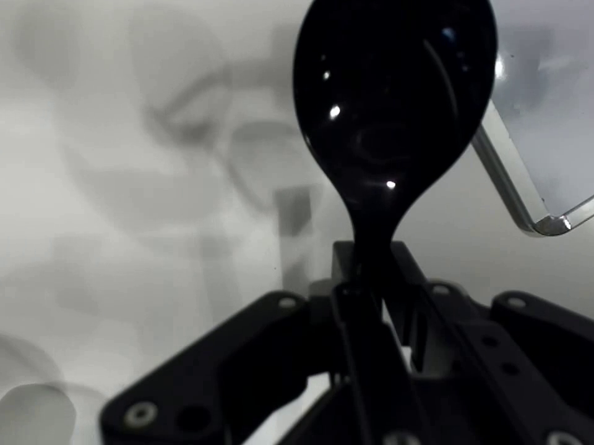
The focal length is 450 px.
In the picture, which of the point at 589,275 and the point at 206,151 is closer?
the point at 206,151

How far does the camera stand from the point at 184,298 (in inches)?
11.33

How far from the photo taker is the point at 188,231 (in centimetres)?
27.4

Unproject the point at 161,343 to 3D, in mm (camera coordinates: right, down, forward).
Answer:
(-90, 80, 296)

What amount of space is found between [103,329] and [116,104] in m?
0.142

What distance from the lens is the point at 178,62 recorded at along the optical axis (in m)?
0.243

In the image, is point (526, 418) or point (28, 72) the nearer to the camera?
point (526, 418)

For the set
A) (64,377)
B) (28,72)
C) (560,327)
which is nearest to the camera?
(560,327)

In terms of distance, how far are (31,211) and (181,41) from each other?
130mm

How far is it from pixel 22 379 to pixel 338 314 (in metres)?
0.271

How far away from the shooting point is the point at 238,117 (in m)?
0.256

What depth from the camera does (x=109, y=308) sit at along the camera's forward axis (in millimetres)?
283

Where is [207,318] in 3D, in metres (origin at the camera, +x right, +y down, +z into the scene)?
(-0.059, 0.063, 0.294)

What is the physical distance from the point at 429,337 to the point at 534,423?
0.047 meters

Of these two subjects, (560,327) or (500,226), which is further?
(500,226)

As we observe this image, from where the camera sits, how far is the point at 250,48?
0.805 feet

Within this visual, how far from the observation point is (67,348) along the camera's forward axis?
28.9 cm

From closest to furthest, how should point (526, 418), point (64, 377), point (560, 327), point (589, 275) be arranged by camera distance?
point (526, 418) < point (560, 327) < point (64, 377) < point (589, 275)

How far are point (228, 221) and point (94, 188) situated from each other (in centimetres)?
7.9

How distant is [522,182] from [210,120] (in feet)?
0.645

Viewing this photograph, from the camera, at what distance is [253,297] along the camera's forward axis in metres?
0.294

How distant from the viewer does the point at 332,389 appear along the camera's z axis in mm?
95

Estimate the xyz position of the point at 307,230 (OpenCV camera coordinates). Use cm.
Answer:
(0.7, 0.5, 28.3)
